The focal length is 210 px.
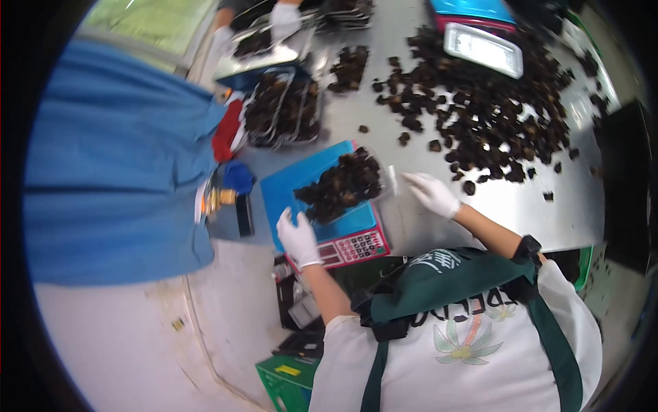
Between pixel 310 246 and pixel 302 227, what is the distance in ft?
0.149

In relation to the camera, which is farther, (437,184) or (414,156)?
(414,156)

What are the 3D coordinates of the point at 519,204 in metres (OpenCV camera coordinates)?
(0.495, -0.013, 0.442)

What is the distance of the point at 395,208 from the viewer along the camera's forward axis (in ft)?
1.879

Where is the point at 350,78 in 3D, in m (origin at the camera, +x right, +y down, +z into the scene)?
(0.020, -0.417, 0.576)

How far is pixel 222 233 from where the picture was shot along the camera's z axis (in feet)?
2.738

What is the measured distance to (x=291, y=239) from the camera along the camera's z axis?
17.05 inches

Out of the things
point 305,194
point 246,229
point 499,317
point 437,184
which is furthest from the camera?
point 246,229

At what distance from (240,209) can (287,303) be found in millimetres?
1064

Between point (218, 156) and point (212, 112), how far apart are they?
0.677 ft

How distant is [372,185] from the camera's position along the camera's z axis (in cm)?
46.3

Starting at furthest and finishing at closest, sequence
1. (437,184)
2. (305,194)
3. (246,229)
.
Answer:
(246,229) → (305,194) → (437,184)

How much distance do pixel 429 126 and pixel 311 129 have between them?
1.164 feet

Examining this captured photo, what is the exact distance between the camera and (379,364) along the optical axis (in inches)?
7.25

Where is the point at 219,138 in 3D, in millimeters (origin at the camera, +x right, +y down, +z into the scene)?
(-526, -297, 737)

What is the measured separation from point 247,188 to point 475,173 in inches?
30.02

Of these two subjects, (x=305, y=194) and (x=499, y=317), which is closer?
(x=499, y=317)

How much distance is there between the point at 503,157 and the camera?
43.8 cm

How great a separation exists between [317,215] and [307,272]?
15.0cm

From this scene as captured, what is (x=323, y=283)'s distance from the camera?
1.288ft

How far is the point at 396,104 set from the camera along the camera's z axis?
551mm

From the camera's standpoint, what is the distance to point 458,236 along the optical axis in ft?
1.670
